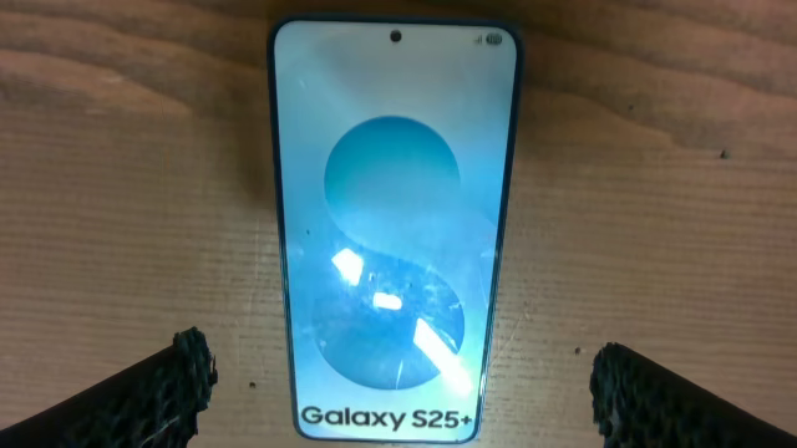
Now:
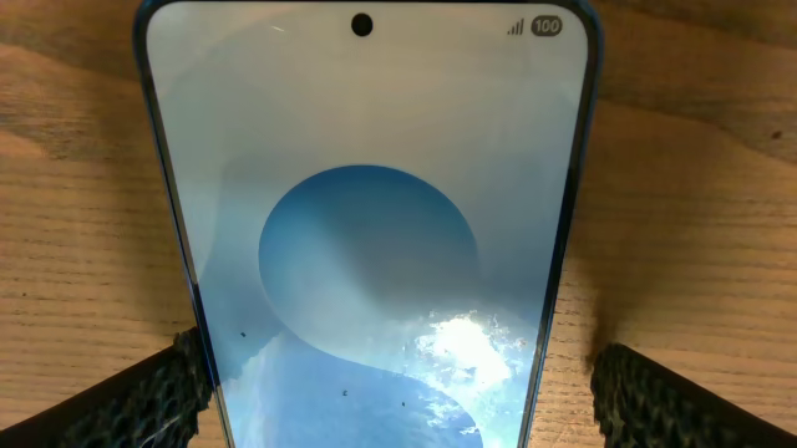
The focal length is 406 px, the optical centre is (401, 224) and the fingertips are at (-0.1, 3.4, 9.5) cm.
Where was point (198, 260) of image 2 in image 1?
[286, 178]
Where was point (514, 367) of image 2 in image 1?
[483, 258]
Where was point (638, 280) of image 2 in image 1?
[559, 200]
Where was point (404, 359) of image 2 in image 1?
[412, 250]
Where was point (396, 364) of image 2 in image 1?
[407, 254]
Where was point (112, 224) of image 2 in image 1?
[226, 160]
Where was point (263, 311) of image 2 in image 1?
[322, 214]
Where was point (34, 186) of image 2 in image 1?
[181, 134]
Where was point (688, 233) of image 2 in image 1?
[588, 169]
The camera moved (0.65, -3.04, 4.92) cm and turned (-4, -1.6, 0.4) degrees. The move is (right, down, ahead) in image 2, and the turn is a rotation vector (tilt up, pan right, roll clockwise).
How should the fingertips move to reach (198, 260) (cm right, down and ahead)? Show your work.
Same point in image 1: (286, 178)
Lens distortion: small
Corrected for the turn = (286, 178) rotated by (4, 1.6, -0.4) degrees = (297, 150)
Parallax in y = 150 − 260 = -110 px
Pixels from centre = 150 − 224 = -74 px
Depth = (focal length × move down − pixels from centre × move ahead) / parallax = (406 × (-3.04) − (-74) × 4.92) / (-110) = (-1234.24 − (-364.08)) / (-110) = -870.16 / (-110) = 7.9 cm
Right of the camera = (x − centre x) × depth / focal length = (198 − 401) × 7.9 / 406 = -4.0 cm
Down from the camera = (y − centre y) × depth / focal length = (260 − 224) × 7.9 / 406 = 0.7 cm
Offset = (right, down, depth) − fingertips = (-4.0, 0.7, 7.9) − (-0.1, 3.4, 9.5) = (-3.9, -2.7, -1.6) cm
Would the fingertips close on that exact spot? no
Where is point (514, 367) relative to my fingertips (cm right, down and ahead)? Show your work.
Same point in image 1: (483, 258)
Lens distortion: small
Corrected for the turn = (483, 258) rotated by (4, 1.6, -0.4) degrees = (495, 229)
Parallax in y = 229 − 367 = -138 px
Pixels from centre = 229 − 224 = 5 px
Depth = (focal length × move down − pixels from centre × move ahead) / parallax = (406 × (-3.04) − 5 × 4.92) / (-138) = (-1234.24 − 24.6) / (-138) = -1258.84 / (-138) = 9.1 cm
Right of the camera = (x − centre x) × depth / focal length = (514 − 401) × 9.1 / 406 = 2.5 cm
Down from the camera = (y − centre y) × depth / focal length = (367 − 224) × 9.1 / 406 = 3.2 cm
Offset = (right, down, depth) − fingertips = (2.5, 3.2, 9.1) − (-0.1, 3.4, 9.5) = (2.6, -0.2, -0.4) cm
Would the fingertips close on that exact spot? maybe
